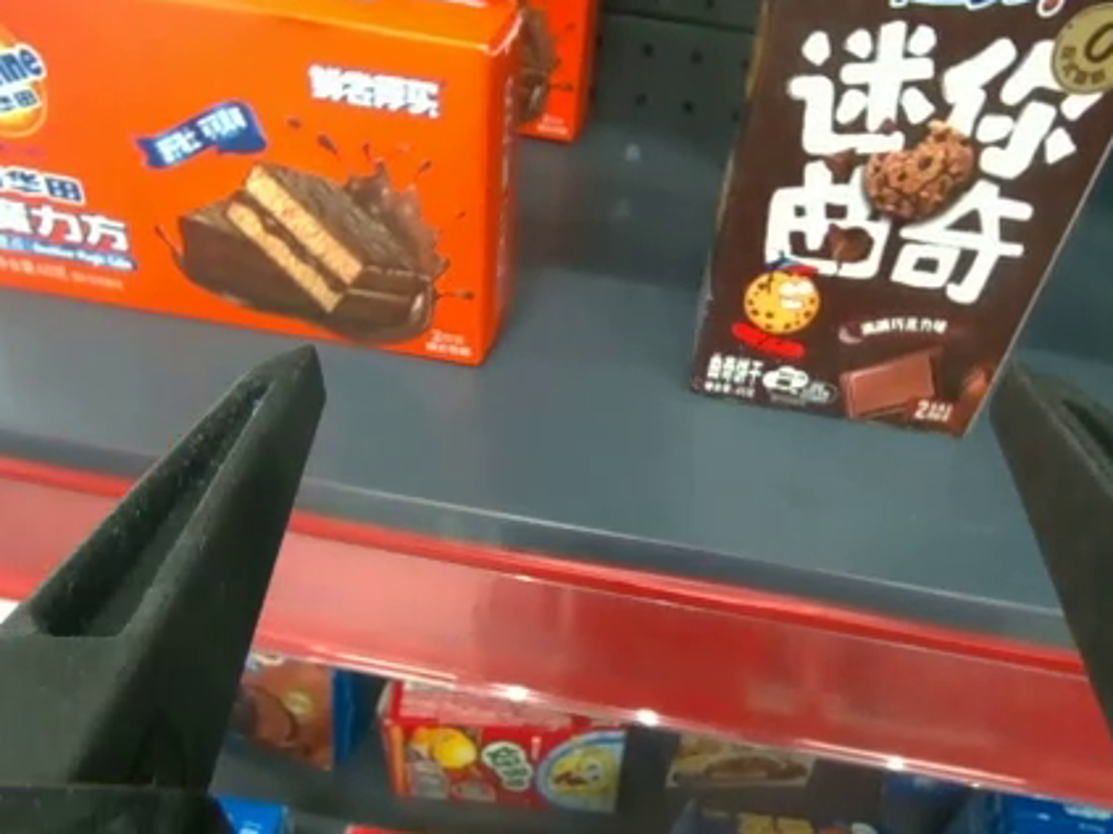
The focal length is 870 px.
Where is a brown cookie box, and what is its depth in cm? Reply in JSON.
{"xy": [948, 161], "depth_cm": 21.7}
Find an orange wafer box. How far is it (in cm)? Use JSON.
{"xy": [196, 161], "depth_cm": 23.9}
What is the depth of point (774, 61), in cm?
20.6
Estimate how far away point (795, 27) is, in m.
0.200
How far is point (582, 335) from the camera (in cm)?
29.3
